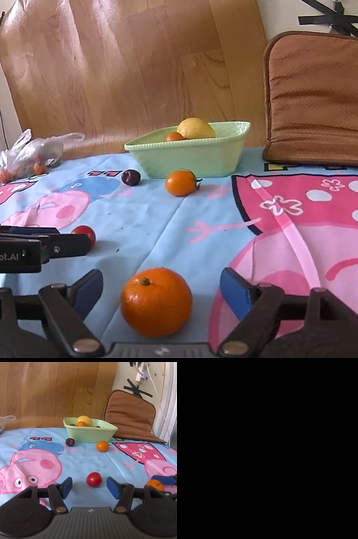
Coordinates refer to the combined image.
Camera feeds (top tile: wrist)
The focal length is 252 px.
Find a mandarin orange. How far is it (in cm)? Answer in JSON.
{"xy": [156, 302], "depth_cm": 12.3}
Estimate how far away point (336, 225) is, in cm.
17.7
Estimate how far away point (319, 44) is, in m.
0.309
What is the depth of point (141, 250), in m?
0.211
